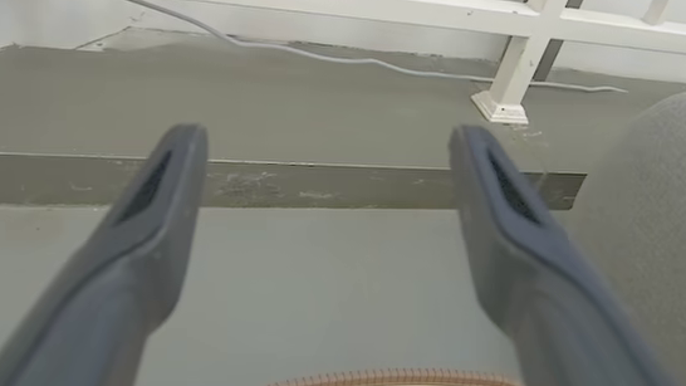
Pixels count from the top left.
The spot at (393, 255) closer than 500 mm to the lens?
No
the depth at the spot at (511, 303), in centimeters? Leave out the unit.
8.4
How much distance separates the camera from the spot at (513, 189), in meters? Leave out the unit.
0.093
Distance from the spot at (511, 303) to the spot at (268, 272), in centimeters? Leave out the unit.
62.6
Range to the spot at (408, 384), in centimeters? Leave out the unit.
48.7
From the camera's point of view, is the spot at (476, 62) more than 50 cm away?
Yes
